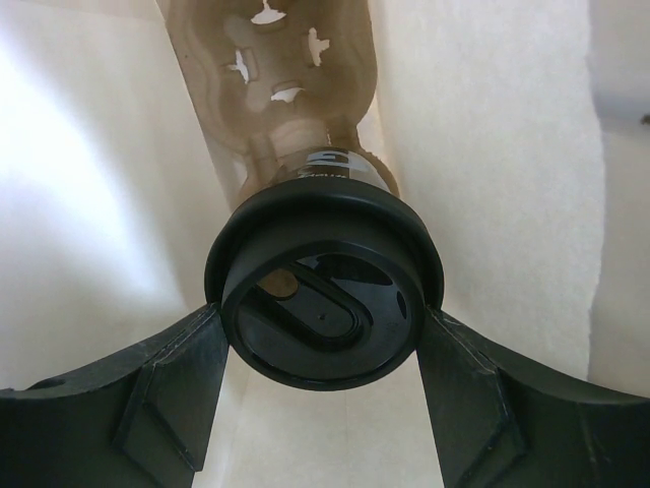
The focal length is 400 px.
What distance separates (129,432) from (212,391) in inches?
1.98

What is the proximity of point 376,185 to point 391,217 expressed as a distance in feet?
0.099

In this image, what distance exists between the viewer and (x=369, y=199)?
0.422 ft

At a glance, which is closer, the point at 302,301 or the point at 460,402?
the point at 460,402

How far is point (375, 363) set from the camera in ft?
0.489

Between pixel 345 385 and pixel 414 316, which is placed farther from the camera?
pixel 345 385

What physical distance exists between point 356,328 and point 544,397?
0.087m

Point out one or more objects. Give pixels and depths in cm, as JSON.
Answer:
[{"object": "takeout coffee", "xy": [325, 253], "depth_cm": 12.6}]

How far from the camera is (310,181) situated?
13.2 centimetres

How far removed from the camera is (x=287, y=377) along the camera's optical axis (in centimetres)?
15.2

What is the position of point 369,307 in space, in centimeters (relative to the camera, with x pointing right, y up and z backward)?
(1.6, -2.2, -13.7)

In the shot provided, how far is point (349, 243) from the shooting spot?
0.119 metres

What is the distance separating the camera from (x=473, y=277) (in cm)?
20.3

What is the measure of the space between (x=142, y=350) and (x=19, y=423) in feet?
0.151

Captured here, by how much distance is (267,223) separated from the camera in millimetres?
133

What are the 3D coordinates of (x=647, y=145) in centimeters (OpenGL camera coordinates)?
(11.5, 3.4, -14.1)

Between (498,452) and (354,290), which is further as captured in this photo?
(354,290)

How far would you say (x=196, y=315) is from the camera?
0.122m
